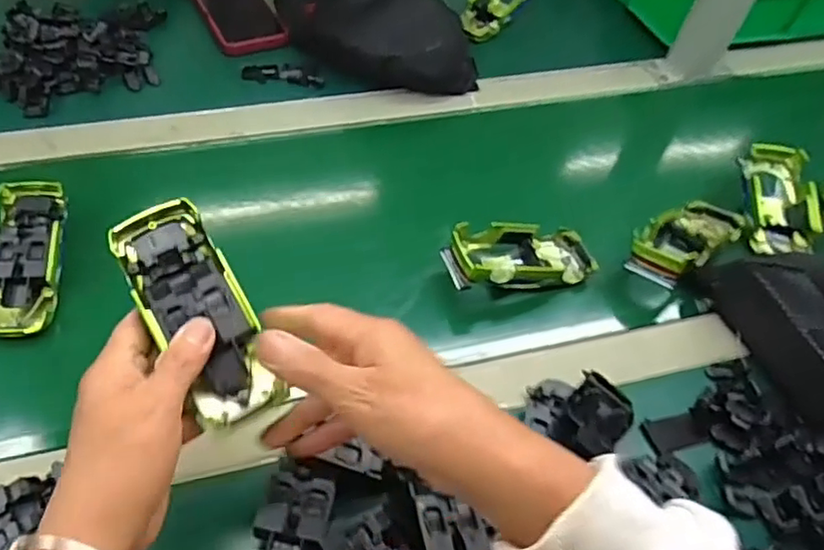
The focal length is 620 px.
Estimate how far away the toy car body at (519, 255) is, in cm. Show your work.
Edges: (442, 257), (593, 257)
True size ≈ 13.1 cm
Size in the image = 593 − 442 = 151 px
Distance from the camera = focal length × true size ÷ size in the image = 620 × 13.1 ÷ 151 = 53.8 cm
